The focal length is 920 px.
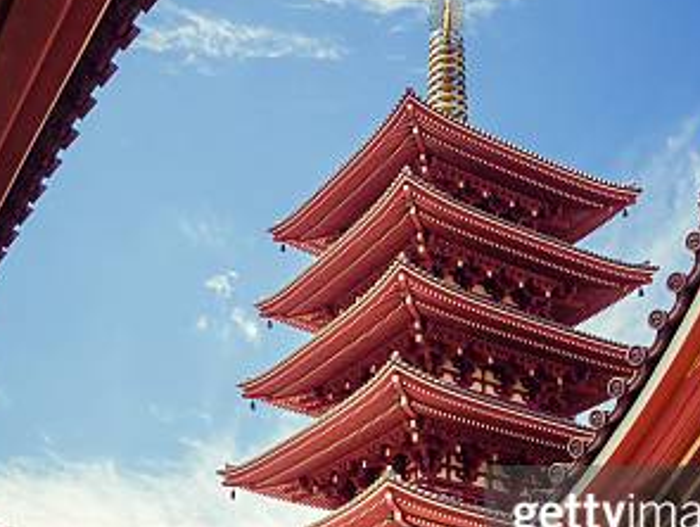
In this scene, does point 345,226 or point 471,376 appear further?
point 345,226

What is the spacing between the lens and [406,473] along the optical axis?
60.6ft

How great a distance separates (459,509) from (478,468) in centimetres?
290

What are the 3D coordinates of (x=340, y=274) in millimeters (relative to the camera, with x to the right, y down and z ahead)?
(-221, 290, 22287)

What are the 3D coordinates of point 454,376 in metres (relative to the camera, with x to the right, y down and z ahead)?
(2.25, 2.44, 19.66)

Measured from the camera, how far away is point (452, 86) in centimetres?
2698

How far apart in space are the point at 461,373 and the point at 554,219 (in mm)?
5601

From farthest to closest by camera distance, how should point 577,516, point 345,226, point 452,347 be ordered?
point 345,226
point 452,347
point 577,516

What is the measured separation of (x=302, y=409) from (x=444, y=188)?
6.75 meters

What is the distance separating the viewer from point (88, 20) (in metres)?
2.83

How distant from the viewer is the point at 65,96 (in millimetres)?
3273

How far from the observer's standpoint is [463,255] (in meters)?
20.5

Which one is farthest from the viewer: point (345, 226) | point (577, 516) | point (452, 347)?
point (345, 226)

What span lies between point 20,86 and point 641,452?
3887mm

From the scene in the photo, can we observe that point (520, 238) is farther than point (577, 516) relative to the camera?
Yes

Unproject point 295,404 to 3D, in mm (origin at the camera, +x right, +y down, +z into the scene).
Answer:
(-1403, 3668, 23554)

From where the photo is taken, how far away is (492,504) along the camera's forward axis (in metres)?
16.6

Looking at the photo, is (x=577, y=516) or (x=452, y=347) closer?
(x=577, y=516)

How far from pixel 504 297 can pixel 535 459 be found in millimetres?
3999

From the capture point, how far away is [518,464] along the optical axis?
62.9 ft

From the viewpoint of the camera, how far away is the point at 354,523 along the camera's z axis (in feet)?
56.7

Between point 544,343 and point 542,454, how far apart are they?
95.0 inches

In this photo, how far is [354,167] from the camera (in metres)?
22.4
